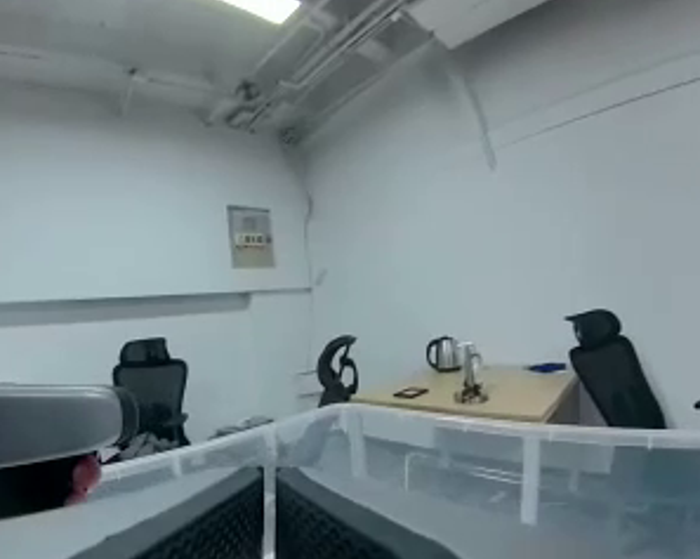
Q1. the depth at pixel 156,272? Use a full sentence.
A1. In camera coordinates, pixel 156,272 has a depth of 232.9 centimetres.

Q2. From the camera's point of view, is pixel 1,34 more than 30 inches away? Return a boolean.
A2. True

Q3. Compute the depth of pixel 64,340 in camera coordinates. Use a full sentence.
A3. Seen from the camera, pixel 64,340 lies at a depth of 178.8 centimetres.

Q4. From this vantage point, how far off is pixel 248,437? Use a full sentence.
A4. Pixel 248,437 lies at roughly 41.5 centimetres from the camera.

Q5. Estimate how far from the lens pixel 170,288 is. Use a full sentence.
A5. Pixel 170,288 lies at roughly 239.8 centimetres from the camera.

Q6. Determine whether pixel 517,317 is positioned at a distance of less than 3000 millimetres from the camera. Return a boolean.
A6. True

